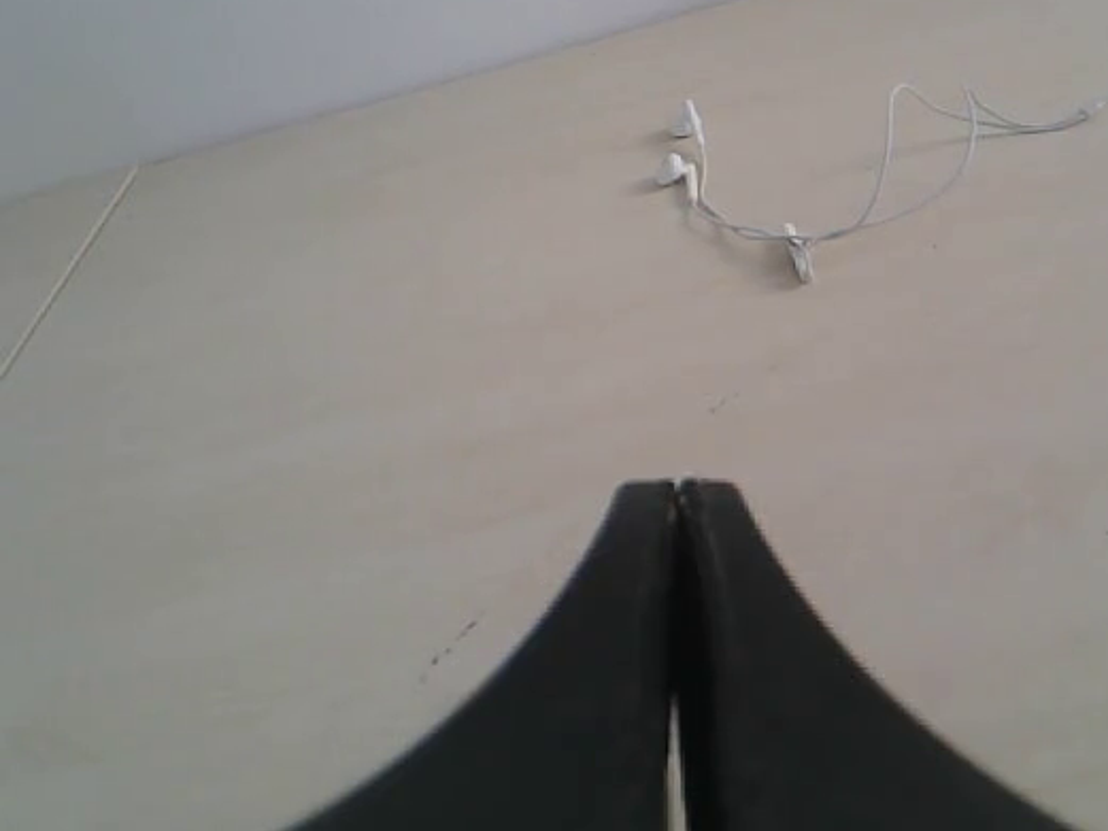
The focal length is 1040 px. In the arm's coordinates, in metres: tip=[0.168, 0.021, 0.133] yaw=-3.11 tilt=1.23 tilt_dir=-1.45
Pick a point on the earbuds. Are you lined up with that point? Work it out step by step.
Earbuds: pixel (677, 164)
Where the gripper would land if lowered straight down: below the picture
Error right in the picture: about -0.050 m
Error up in the picture: about 0.351 m
Picture right, in the arm's axes = (cos(yaw), sin(yaw)) = (cos(-3.11), sin(-3.11)) = (-1.000, -0.032)
Picture up, in the arm's axes = (-sin(yaw), cos(yaw)) = (0.032, -1.000)
Move = error right * picture right + error up * picture up = -0.050 * (-1.000, -0.032) + 0.351 * (0.032, -1.000) = (0.061, -0.349) m
New position = tip + move = (0.168, 0.021) + (0.061, -0.349) = (0.229, -0.328) m
Distance to move = sqrt(0.061^2 + (-0.349)^2) = 0.354 m
Lined up (within 0.02 m)? 0.354 >= 0.02, so no
